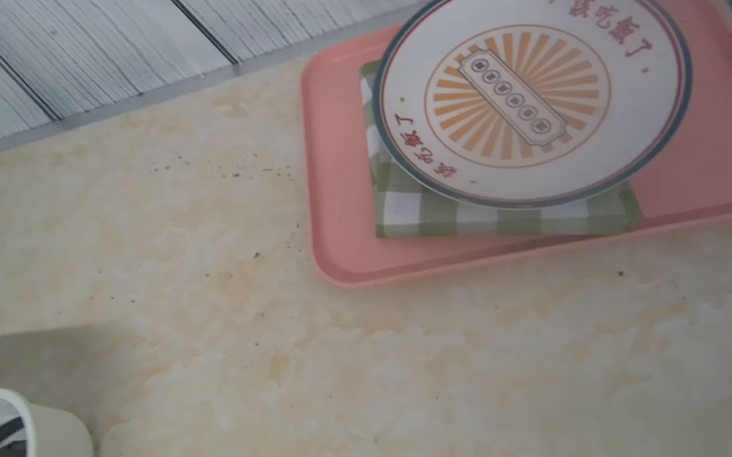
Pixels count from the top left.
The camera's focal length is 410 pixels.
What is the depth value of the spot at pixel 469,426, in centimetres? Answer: Approximately 25.2 centimetres.
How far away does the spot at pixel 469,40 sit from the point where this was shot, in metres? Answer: I'd estimate 0.333 metres.
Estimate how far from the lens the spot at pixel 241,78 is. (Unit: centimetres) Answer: 41.0 centimetres or so.
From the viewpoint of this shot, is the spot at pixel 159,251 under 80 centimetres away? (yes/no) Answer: yes
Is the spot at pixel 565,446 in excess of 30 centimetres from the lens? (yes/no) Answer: no
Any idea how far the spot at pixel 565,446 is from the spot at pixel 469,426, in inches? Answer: 2.1 inches or so.
